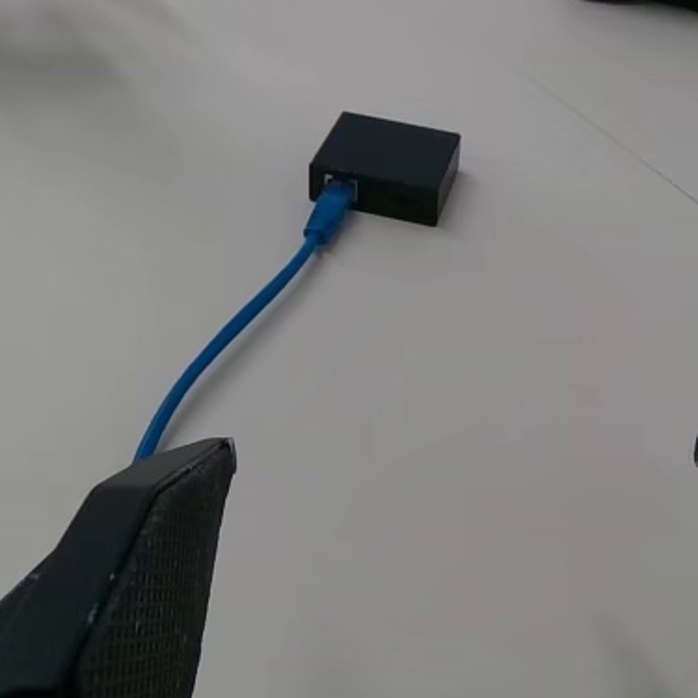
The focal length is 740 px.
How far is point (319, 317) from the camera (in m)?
0.24
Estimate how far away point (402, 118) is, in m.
0.33
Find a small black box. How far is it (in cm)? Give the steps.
Position in the image: (397, 164)
Endpoints: (316, 153), (453, 182)
Size in the image = √((453 - 316)² + (182 - 153)²) = 140 px
Actual size ≈ 5.3 cm
Distance = focal length × actual size / size in the image = 740 × 5.3 / 140 = 28.0 cm
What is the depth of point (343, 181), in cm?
27.6
